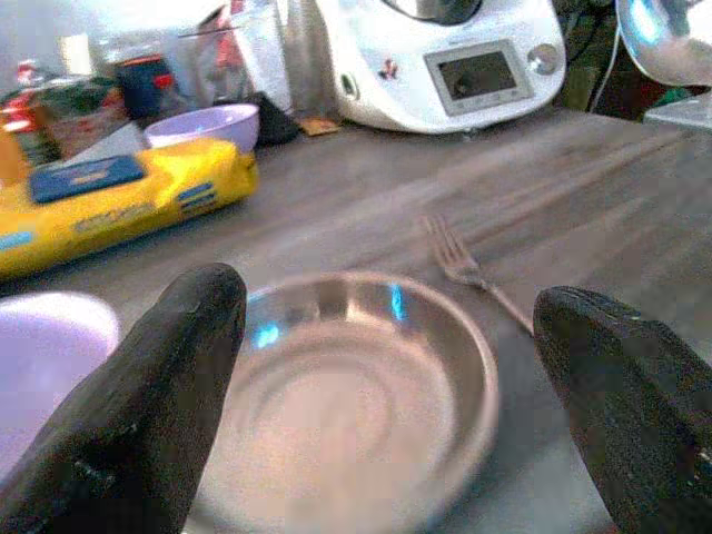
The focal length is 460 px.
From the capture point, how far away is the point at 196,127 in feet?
1.797

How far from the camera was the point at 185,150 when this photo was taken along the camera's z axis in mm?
408

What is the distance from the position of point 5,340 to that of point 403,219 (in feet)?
0.870

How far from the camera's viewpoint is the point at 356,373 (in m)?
0.223

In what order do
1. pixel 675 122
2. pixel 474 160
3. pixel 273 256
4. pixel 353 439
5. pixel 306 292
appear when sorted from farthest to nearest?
pixel 675 122 > pixel 474 160 > pixel 273 256 > pixel 306 292 > pixel 353 439

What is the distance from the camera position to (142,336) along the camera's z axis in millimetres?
69

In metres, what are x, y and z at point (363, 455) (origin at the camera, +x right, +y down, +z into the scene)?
(0.002, 0.079, 0.186)

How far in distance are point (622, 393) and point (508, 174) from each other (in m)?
0.375

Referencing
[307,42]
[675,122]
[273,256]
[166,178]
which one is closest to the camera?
[273,256]

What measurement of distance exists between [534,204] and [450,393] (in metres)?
0.215

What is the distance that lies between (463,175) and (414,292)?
0.229 meters

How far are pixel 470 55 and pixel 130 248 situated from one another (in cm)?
41.8

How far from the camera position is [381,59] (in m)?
0.494

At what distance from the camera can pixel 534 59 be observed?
523mm

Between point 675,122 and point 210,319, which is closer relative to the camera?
point 210,319

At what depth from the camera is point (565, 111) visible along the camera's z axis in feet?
1.829

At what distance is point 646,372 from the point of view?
2.58 inches

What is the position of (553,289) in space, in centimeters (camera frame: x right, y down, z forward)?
(4.2, 0.5, 9.7)

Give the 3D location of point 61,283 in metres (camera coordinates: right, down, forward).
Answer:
(-0.234, 0.014, 0.352)

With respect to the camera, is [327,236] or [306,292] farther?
[327,236]

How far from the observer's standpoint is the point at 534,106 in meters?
0.519

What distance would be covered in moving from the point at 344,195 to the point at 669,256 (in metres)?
0.264

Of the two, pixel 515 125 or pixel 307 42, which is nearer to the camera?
pixel 515 125
